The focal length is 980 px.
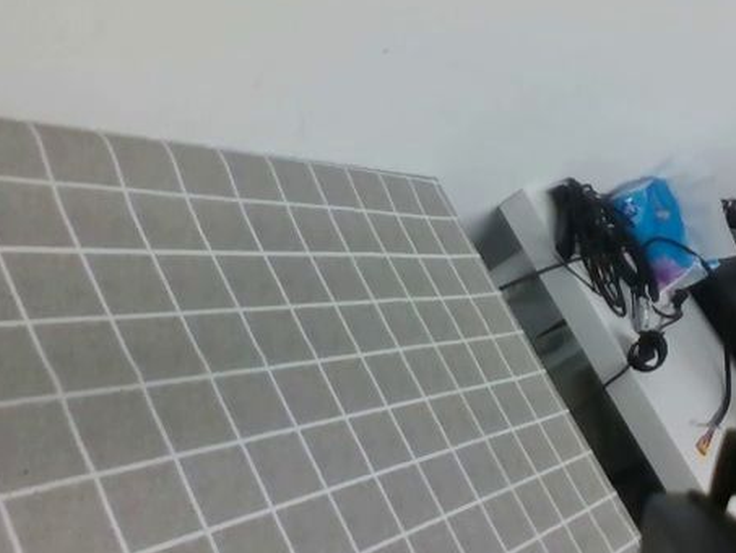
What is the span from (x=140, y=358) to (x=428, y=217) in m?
0.35

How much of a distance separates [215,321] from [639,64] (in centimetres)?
45.2

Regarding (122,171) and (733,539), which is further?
(122,171)

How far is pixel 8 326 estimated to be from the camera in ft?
1.40

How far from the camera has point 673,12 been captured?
0.76 m

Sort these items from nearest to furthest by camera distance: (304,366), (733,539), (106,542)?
(733,539) → (106,542) → (304,366)

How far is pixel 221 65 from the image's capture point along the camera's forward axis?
1.798 feet

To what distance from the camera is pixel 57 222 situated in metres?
0.48

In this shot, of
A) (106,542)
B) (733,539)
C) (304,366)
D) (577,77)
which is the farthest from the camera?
(577,77)

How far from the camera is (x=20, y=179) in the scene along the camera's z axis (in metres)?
0.48

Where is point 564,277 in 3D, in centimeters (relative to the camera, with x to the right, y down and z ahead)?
(17.3, 0.1, 86.2)

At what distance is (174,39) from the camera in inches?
20.18

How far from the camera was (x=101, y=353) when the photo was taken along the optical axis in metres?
0.46

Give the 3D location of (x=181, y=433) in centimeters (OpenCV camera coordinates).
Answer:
(-8.9, 7.5, 46.3)

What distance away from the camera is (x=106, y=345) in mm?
459

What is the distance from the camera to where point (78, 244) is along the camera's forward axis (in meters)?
0.48

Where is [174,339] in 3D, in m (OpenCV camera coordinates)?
(-0.098, 0.032, 0.495)

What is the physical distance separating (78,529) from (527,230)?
566mm

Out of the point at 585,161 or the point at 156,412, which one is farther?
the point at 585,161

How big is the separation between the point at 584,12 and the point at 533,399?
0.921 ft

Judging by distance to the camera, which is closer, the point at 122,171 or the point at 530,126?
the point at 122,171

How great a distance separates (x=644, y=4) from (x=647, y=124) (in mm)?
201

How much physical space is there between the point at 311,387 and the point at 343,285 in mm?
101
